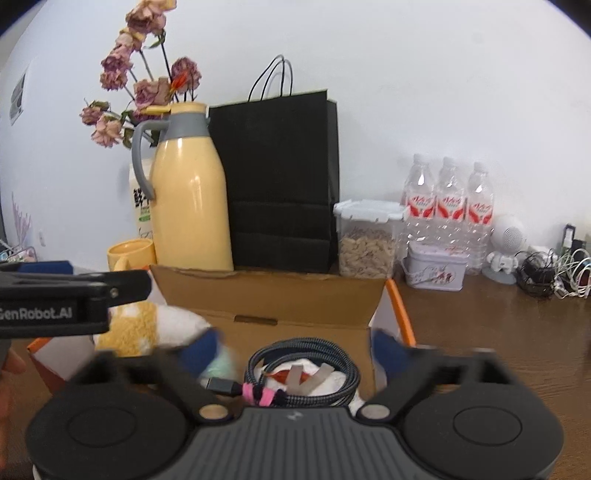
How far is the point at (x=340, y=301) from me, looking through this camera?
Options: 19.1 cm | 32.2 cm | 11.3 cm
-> 32.2 cm
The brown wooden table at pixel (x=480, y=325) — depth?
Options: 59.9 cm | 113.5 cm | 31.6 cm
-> 31.6 cm
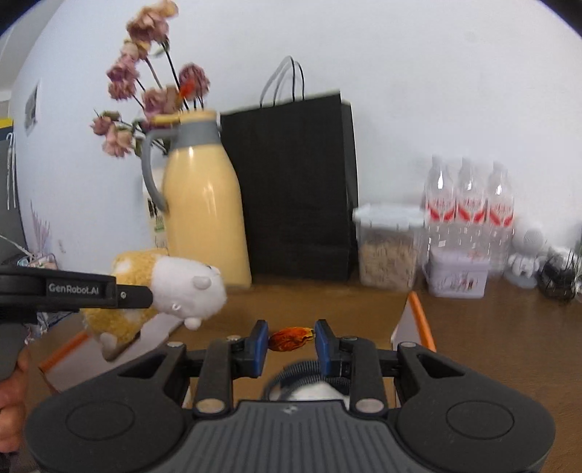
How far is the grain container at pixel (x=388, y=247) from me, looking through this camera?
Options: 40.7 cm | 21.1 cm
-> 40.7 cm
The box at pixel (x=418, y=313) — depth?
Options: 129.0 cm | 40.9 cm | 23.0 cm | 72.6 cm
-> 23.0 cm
